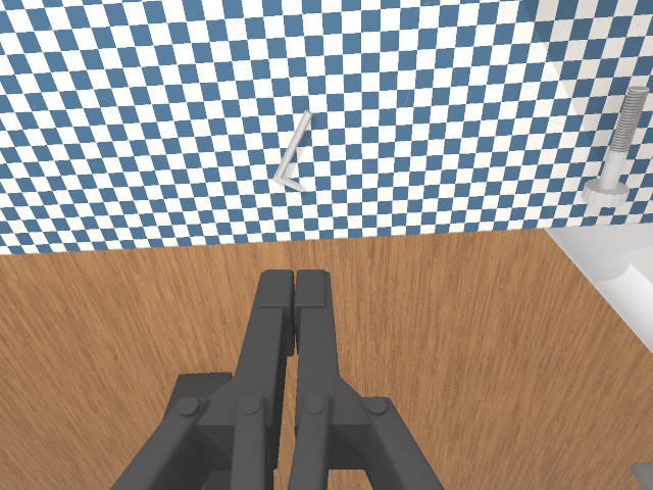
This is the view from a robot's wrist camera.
- How far does the camera sit from the hex key near (291, 152)?
- About 0.20m.
- How much is the distance from the bolt near (622, 137) to the hex key near (291, 152)?
- 0.15m or so.
- Estimate the distance from the camera to the bolt near (622, 137).
- It's roughly 0.19m from the lens.
- Depth comparison between the spot at pixel (539, 59) and the spot at pixel (244, 321): which is farther?
- It would be the spot at pixel (244, 321).
- What's the depth to the spot at pixel (543, 432)?
- It's 1.56m away.
- What's the camera's distance to the spot at pixel (568, 445)?
- Its depth is about 1.61m.
- Which of the spot at pixel (127, 437) and the spot at pixel (97, 237) is the camera farther from?
- The spot at pixel (127, 437), by depth.
- Say whether the spot at pixel (620, 328) is located less than 2m from the camera that shot this. Return a boolean.
- True
